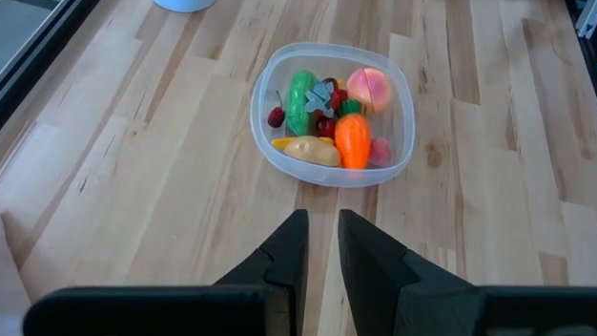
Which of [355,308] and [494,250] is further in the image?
[494,250]

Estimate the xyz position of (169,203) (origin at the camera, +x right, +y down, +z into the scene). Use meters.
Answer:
(-0.128, 0.035, 0.305)

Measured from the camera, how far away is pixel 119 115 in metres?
0.343

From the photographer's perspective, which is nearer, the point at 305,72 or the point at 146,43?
the point at 305,72

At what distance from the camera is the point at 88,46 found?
0.382m

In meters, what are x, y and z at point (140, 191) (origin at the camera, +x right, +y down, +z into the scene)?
(-0.157, 0.023, 0.307)

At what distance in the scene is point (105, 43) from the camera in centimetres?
38.8

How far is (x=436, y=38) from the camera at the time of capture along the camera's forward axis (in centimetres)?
46.6

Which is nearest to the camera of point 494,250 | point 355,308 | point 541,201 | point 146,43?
point 355,308

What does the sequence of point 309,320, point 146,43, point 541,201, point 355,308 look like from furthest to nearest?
point 146,43, point 541,201, point 309,320, point 355,308

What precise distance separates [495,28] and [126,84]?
0.554 meters

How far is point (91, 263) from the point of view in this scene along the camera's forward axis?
272 mm

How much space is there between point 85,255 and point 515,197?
0.453 m

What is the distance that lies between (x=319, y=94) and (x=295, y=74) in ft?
0.144

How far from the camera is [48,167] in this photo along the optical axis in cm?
30.8

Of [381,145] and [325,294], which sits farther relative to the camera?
[381,145]

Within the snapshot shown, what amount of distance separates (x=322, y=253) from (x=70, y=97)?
327 mm

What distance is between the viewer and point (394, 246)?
0.249ft

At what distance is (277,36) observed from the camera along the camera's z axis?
428mm

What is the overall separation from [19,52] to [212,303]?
1.489 feet

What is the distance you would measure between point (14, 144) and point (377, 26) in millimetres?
473

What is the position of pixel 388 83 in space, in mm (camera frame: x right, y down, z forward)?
(102, -95, 348)

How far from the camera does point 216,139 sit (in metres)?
0.343
